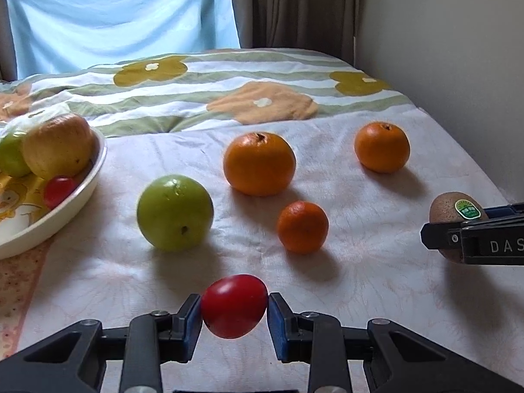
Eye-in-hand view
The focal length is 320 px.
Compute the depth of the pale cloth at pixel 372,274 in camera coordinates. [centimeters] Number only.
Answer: 21.3
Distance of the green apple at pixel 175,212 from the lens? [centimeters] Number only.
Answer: 20.6
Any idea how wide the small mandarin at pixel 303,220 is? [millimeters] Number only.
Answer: 36
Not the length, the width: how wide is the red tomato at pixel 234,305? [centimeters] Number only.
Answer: 3.1
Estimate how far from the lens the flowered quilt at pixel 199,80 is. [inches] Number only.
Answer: 36.2
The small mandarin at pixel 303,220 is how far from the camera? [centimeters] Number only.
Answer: 21.4
